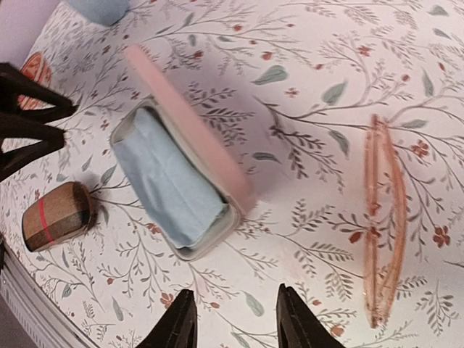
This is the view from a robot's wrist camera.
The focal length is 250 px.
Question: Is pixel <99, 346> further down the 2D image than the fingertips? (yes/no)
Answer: yes

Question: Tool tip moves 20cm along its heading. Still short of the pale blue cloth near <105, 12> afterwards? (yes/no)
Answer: yes

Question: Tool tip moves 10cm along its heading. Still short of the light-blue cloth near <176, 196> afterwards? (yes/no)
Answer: yes

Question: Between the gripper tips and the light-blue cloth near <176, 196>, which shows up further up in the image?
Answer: the light-blue cloth near <176, 196>

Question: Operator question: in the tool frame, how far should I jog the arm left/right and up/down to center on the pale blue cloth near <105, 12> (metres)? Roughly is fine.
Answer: 0.19m left and 0.18m up

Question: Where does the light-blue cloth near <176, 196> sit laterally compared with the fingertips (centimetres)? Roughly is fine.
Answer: 5cm left

